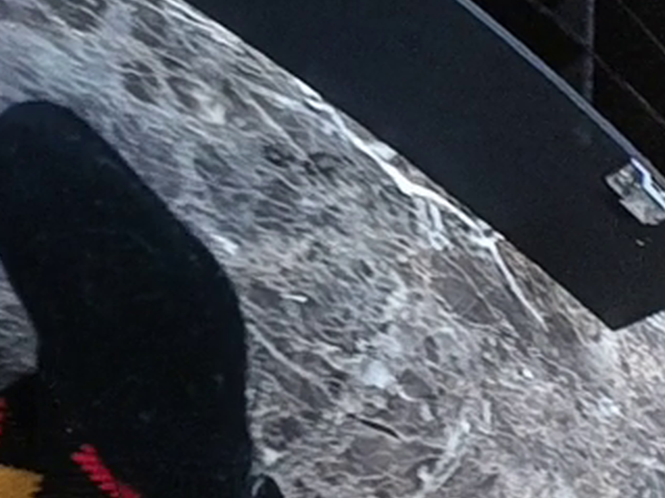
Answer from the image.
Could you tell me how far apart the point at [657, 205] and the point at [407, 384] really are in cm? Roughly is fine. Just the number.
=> 12
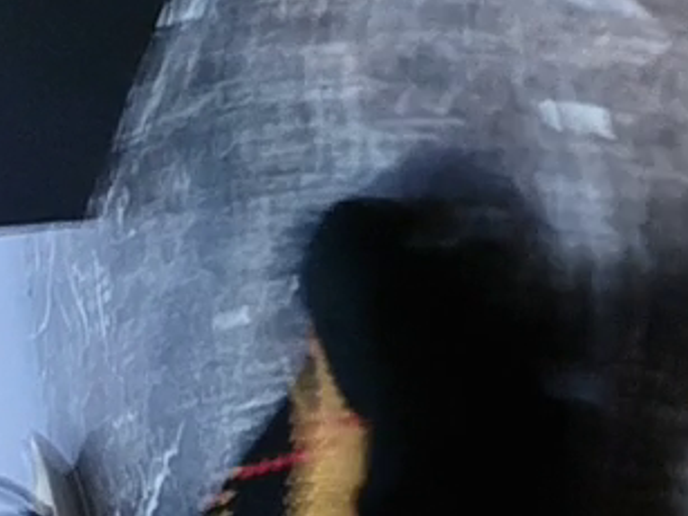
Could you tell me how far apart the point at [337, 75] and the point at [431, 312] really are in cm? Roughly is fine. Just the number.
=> 5
